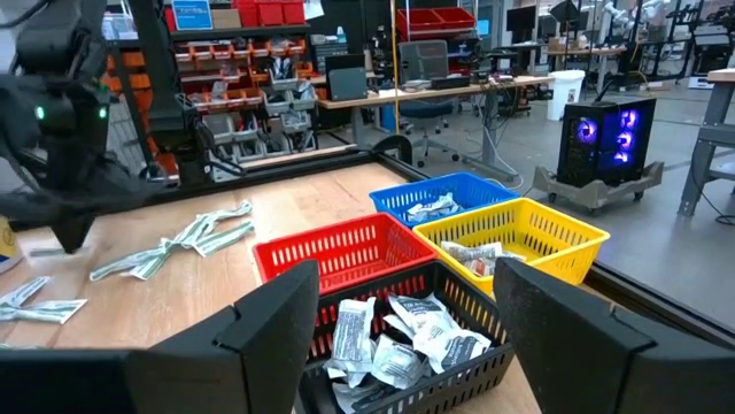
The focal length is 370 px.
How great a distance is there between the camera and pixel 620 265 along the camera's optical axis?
5.640 feet

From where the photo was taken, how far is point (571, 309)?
0.072m

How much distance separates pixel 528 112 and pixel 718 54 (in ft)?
7.293

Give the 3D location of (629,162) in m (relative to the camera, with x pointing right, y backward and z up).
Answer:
(1.657, -2.347, 0.303)

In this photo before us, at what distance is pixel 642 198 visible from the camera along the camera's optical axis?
2366 millimetres

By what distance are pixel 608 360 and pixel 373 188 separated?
0.606 m

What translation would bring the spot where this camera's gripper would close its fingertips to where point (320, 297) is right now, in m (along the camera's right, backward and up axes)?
(-0.048, -0.183, -0.049)

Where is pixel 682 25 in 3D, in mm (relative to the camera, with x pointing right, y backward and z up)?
(3748, -4419, 2202)

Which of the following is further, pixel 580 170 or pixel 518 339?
pixel 580 170

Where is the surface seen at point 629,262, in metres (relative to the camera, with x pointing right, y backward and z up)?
(1.224, -1.732, -0.244)

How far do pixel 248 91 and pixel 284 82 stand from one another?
23.0cm

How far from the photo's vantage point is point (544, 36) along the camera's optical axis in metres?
4.596

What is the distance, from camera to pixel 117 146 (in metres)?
2.467

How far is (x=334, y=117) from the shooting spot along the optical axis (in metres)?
2.787

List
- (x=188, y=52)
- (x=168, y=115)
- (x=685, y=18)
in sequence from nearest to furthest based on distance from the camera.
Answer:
(x=168, y=115)
(x=188, y=52)
(x=685, y=18)

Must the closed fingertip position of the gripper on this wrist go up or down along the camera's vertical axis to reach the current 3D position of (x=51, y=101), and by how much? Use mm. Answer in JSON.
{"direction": "up", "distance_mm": 131}

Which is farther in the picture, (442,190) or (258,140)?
(258,140)

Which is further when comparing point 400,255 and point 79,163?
point 79,163

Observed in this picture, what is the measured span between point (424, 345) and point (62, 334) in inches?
13.71

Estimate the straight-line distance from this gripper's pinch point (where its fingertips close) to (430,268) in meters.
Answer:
0.224

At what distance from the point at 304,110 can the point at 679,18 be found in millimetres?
4882

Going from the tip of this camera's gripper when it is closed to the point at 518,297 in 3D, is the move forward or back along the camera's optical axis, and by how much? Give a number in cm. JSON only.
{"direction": "back", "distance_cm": 1.8}

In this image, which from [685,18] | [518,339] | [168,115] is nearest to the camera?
[518,339]

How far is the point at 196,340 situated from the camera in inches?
2.37

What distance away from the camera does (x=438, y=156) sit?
3.557 metres

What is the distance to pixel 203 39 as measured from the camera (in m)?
2.062

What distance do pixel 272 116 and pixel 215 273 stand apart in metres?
2.020
